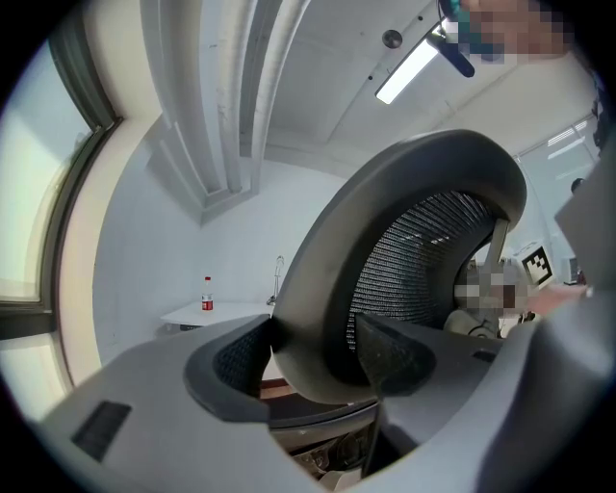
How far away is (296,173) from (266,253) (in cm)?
107.1

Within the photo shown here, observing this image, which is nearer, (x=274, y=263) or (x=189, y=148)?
(x=189, y=148)

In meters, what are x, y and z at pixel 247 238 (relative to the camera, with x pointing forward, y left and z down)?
(1.338, 0.609, -0.061)

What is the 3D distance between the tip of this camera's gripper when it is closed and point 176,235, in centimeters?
115.3

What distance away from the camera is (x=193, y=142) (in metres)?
0.734

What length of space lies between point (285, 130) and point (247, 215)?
5.312ft

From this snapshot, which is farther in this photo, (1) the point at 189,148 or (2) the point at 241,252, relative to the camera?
(2) the point at 241,252

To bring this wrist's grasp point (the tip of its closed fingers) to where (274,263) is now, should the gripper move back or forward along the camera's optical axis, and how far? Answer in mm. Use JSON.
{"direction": "forward", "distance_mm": 1262}

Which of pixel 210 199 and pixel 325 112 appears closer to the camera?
pixel 210 199

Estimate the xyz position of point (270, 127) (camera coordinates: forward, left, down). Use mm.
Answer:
(1837, 613, -1802)

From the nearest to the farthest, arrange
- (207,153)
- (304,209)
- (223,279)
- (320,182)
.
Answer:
(207,153)
(223,279)
(304,209)
(320,182)

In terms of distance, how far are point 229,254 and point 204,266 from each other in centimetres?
25.6

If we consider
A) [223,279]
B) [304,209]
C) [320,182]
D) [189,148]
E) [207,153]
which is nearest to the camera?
[189,148]

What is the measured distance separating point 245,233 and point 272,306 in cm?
73.2

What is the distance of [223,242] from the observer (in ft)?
4.097

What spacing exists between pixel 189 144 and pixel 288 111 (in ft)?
5.124

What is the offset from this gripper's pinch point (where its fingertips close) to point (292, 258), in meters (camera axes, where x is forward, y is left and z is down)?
(1.332, 0.196, 0.087)

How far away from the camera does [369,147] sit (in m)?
2.403

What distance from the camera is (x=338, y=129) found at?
2.018 metres

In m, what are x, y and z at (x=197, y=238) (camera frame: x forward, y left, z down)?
(1.142, 1.041, -0.058)

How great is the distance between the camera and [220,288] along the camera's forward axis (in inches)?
45.27

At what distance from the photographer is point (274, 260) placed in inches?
54.28

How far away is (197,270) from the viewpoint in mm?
1108

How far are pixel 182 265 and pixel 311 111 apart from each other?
2386mm

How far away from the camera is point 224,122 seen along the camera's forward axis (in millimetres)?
651

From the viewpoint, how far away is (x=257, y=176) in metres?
1.213

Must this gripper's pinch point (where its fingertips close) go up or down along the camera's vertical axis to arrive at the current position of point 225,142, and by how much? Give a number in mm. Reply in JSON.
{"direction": "up", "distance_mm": 766}
